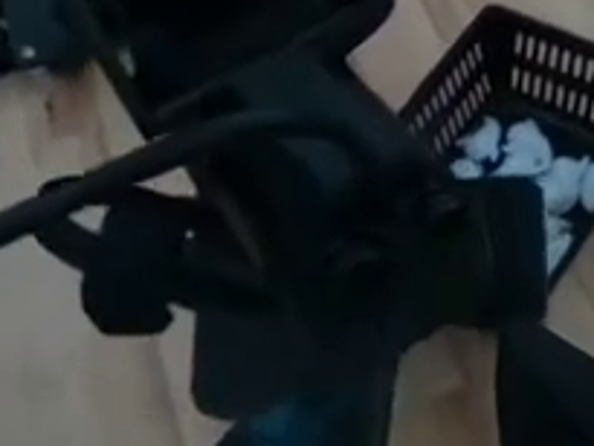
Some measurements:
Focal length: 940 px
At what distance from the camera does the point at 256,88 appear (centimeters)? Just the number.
24.0

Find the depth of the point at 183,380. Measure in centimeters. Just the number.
47.1

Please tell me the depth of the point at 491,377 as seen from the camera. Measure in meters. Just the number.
0.441

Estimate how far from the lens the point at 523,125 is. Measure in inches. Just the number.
19.8

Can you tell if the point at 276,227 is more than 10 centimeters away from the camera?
Yep.

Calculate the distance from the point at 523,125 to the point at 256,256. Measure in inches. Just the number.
11.6

